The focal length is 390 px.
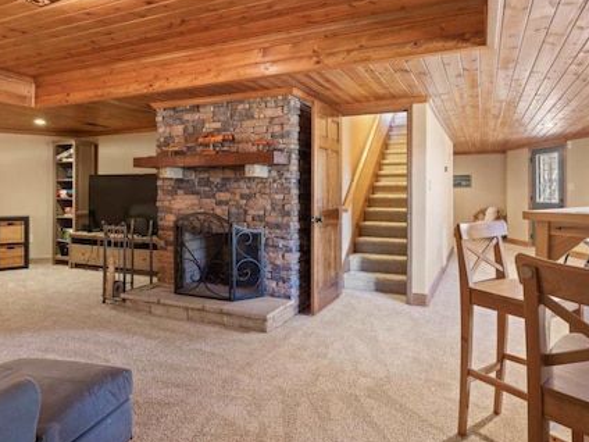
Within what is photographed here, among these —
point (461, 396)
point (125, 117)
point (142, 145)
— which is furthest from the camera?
point (142, 145)

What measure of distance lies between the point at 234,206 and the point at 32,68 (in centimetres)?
248

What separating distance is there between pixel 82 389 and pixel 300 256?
2446 millimetres

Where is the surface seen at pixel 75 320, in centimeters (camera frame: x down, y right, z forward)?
(89, -197, 372)

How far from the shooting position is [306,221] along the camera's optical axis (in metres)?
4.01

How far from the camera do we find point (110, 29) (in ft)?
9.73

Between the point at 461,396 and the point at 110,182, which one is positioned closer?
the point at 461,396

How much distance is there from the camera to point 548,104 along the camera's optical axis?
4.10 metres

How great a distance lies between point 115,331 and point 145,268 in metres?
2.31

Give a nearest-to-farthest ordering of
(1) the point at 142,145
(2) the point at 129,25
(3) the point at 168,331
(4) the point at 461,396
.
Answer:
(4) the point at 461,396 → (2) the point at 129,25 → (3) the point at 168,331 → (1) the point at 142,145

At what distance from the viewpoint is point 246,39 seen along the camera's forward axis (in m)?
3.04

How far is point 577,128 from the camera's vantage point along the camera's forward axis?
5692mm

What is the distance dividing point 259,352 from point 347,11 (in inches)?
97.8

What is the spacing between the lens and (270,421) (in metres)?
2.05

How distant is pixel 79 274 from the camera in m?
5.73

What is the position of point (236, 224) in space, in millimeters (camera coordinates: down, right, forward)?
(26, -557, 3886)

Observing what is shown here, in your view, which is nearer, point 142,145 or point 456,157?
point 142,145

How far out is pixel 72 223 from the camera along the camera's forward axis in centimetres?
653

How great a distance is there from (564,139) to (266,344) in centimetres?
674

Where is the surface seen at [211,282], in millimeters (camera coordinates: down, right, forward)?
(635, -846, 4143)

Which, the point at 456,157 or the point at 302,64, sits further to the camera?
the point at 456,157

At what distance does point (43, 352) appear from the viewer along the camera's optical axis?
9.96ft

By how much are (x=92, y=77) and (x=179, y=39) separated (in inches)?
54.8
